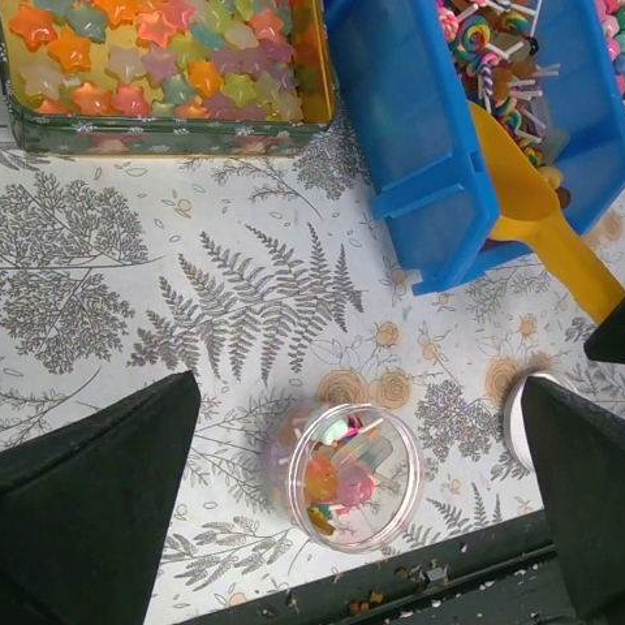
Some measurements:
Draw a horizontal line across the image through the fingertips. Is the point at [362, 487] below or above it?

below

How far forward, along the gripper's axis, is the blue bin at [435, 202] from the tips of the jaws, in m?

around 0.193 m

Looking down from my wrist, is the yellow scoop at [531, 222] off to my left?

no

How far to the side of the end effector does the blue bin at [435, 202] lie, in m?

right by 0.046 m

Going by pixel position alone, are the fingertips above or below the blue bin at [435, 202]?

below

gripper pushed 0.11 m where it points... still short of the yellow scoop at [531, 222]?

yes

